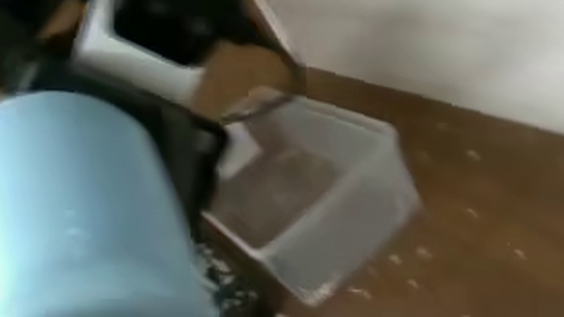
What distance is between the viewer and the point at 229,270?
681mm

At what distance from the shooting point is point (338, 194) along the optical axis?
0.55m

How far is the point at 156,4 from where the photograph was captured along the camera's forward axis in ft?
0.74

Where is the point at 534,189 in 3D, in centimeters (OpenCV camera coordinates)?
(23.2, 2.9, 56.0)

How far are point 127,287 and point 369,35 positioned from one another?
0.71m

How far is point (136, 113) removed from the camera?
0.22m

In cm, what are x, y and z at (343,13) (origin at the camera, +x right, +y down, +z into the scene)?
(8.2, -19.6, 80.3)

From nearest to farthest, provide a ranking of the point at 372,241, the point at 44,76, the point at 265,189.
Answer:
the point at 44,76
the point at 372,241
the point at 265,189

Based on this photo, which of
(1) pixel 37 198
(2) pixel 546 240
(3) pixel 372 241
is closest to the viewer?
(1) pixel 37 198

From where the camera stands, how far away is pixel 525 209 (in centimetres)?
54.8

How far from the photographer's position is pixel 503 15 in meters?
0.56

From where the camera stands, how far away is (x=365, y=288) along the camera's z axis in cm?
57.3

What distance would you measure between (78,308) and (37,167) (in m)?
0.04

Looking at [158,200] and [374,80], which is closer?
[158,200]

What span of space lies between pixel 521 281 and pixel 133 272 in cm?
44.1

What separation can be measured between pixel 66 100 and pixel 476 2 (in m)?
0.49

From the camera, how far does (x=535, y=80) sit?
583mm

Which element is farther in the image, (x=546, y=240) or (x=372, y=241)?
(x=372, y=241)

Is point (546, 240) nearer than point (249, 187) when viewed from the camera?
Yes

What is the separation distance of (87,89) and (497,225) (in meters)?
0.44

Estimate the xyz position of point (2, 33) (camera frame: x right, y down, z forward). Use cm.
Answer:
(-13.2, -5.9, 26.9)

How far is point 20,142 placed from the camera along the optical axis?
14.8 centimetres

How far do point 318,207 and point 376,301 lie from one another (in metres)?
0.10
